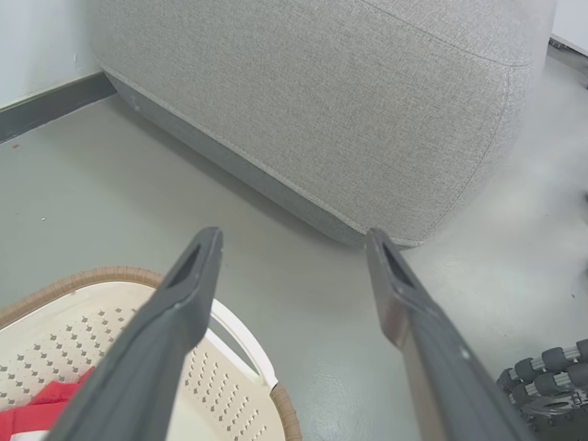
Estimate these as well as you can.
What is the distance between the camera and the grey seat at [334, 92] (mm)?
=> About 340mm.
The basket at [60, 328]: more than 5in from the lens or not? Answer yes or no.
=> Yes.
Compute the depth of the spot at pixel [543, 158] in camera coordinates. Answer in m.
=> About 0.893m.
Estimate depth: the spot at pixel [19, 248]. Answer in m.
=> About 0.403m.
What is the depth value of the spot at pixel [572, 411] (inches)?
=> About 12.6in.
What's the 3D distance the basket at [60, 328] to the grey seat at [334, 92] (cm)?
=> About 30.8cm.
